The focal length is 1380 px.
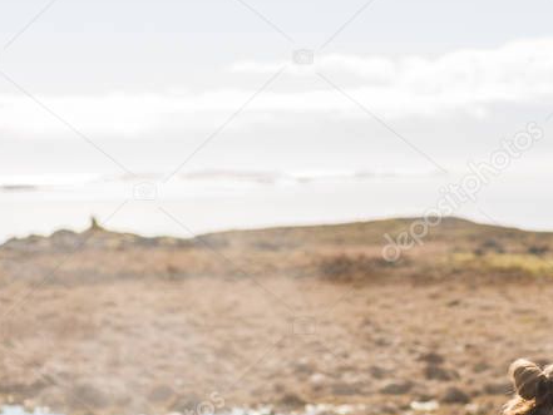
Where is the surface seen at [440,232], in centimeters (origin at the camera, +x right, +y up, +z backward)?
(534, -81, -4477)

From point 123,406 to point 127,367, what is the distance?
543 centimetres

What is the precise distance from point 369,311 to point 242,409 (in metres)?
14.6

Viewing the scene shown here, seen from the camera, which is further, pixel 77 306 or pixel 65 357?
pixel 77 306

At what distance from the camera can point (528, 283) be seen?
37.8 m

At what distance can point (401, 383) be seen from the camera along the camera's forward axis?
21882mm

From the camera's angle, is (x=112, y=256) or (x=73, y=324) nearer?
(x=73, y=324)

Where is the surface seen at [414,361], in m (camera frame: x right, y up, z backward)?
(2.51, -2.81, -25.05)

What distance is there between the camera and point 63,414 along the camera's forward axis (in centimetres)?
1897

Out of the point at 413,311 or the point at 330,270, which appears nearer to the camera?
the point at 413,311

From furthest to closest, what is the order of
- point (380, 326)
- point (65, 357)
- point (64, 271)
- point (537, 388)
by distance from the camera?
point (64, 271)
point (380, 326)
point (65, 357)
point (537, 388)

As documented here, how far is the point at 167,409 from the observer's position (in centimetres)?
1983

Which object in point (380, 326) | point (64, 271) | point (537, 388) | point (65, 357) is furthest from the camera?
point (64, 271)

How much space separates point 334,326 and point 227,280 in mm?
10767

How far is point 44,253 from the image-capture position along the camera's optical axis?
39517 millimetres

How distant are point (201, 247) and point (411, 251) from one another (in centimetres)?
844

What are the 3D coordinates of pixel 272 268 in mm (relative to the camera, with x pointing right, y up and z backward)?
(-114, -1915, -43156)

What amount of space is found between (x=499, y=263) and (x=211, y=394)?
68.8 feet

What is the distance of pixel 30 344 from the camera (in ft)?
93.6

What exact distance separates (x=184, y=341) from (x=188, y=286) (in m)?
10.2

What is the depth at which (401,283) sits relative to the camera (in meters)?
37.9

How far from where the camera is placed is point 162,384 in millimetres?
22521

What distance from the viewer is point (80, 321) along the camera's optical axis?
32645 mm
